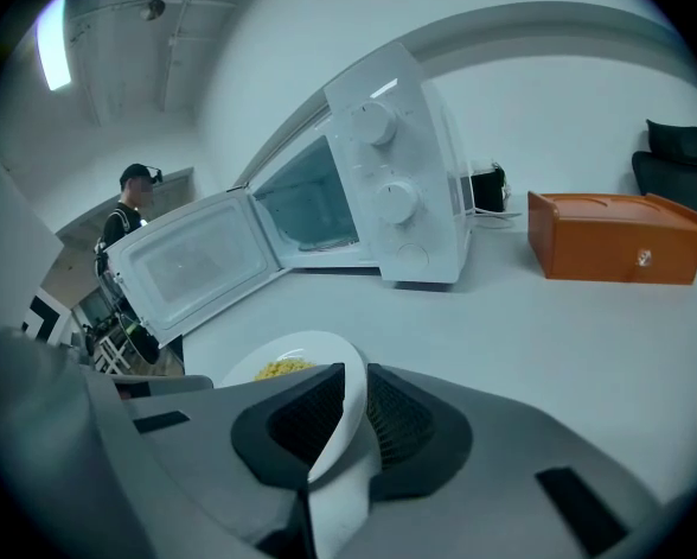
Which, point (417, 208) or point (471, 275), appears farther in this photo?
point (471, 275)

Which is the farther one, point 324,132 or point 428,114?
point 324,132

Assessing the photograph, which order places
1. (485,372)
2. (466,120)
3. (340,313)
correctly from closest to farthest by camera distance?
(485,372) → (340,313) → (466,120)

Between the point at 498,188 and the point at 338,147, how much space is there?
17.24 inches

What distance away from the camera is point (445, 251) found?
0.533 feet

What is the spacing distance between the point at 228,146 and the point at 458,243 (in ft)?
7.299

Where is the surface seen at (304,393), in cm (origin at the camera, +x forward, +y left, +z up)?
(7.3, 2.0, -5.1)

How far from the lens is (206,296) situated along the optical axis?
356 millimetres

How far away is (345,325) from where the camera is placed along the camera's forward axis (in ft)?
0.686

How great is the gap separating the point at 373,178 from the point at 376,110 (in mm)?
64

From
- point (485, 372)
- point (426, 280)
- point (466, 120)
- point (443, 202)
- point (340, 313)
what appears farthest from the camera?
point (466, 120)

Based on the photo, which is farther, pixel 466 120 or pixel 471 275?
pixel 466 120

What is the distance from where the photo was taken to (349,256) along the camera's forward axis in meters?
0.301

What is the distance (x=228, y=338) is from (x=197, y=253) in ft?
0.727

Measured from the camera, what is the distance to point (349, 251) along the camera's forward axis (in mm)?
299

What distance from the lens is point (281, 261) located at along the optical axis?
0.465 m

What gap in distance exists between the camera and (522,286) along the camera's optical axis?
0.494ft

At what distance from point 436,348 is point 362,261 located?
180mm

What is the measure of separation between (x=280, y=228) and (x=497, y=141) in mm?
858

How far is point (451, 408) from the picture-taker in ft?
0.180

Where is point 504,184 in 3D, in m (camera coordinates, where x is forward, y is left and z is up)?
(0.350, -0.415, 0.252)

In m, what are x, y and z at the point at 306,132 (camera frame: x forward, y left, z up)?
(0.217, 0.064, 0.216)

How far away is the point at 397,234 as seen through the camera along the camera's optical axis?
0.608ft
